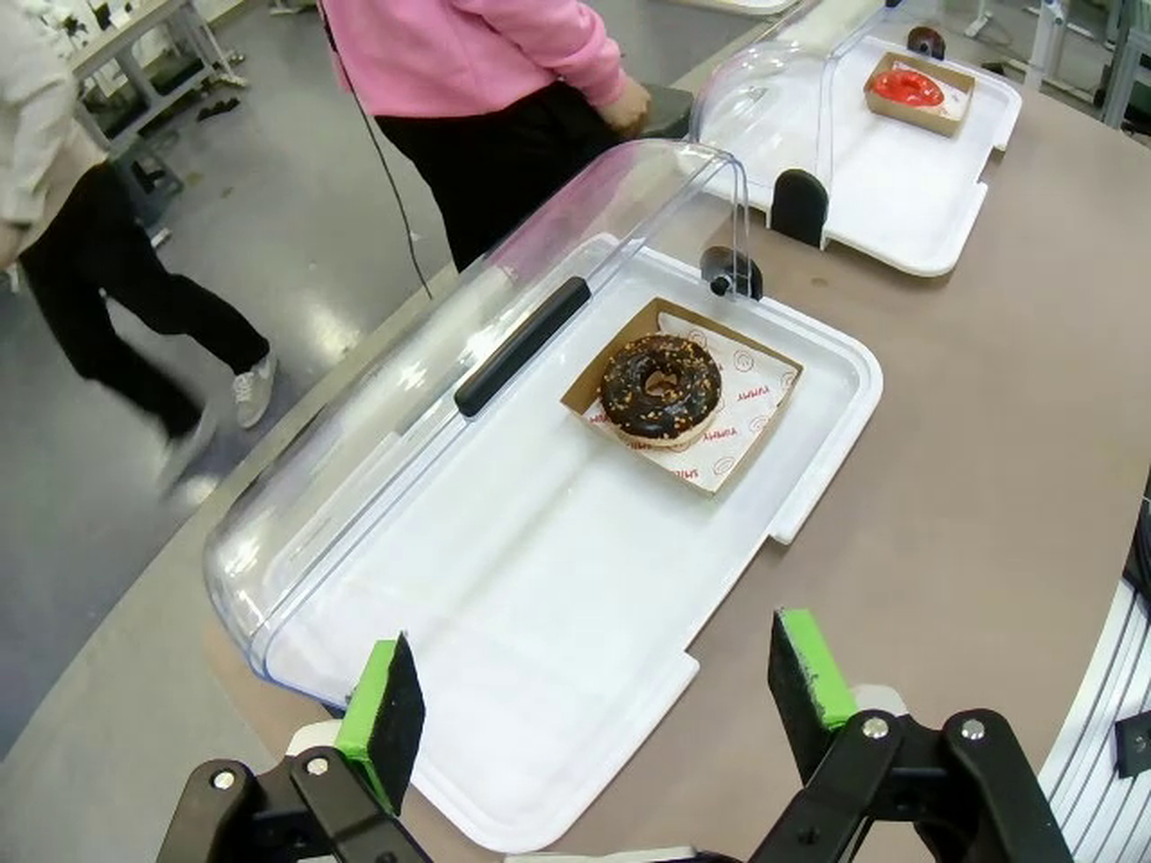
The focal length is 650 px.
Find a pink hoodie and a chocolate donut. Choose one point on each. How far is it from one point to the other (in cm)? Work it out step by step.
Pink hoodie: at (421, 58), depth ~ 64.0 cm
Chocolate donut: at (660, 385), depth ~ 49.5 cm
Gap across the image ~ 46.1 cm
Depth gap = 64.0 - 49.5 = 14.5 cm
Straight-line distance = sqrt(gap across the image**2 + depth gap**2) = sqrt(46.1**2 + 14.5**2) = 48.3 cm
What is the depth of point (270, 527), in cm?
31.1
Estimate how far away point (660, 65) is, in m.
2.474
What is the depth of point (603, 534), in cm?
46.7
